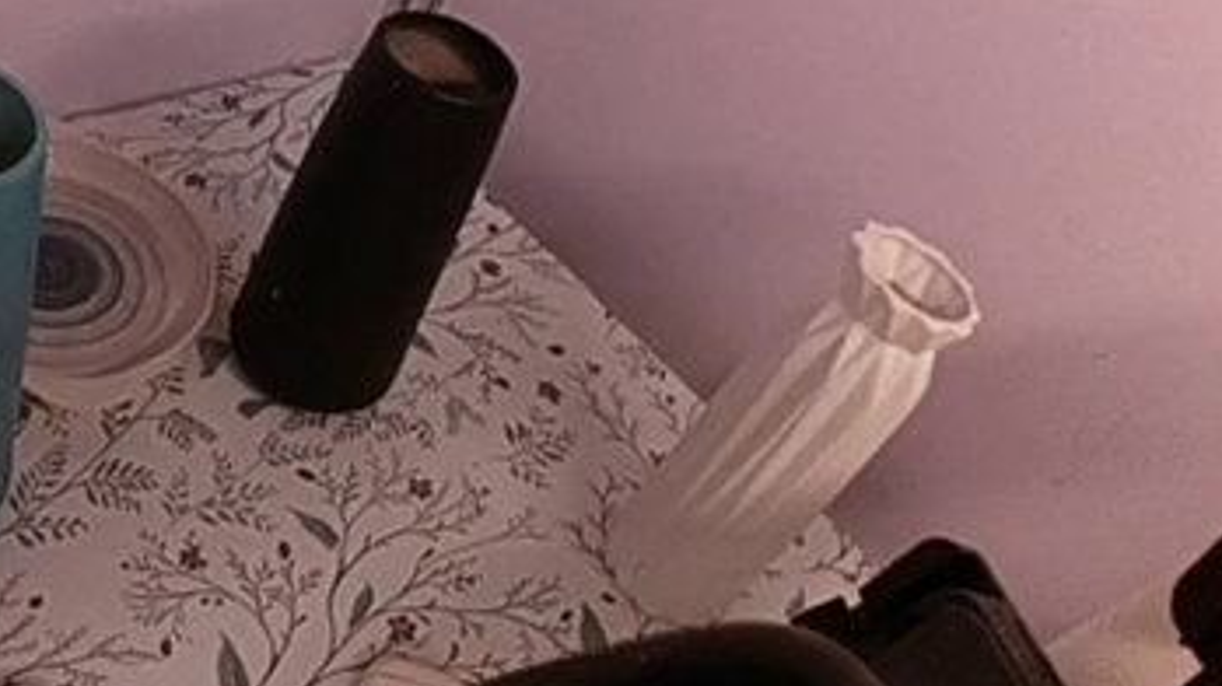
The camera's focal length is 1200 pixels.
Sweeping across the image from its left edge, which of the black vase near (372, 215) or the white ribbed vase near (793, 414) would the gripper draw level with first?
the black vase

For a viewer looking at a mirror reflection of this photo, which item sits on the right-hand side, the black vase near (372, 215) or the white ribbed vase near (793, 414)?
the black vase

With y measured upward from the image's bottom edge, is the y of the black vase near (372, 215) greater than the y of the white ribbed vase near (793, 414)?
yes

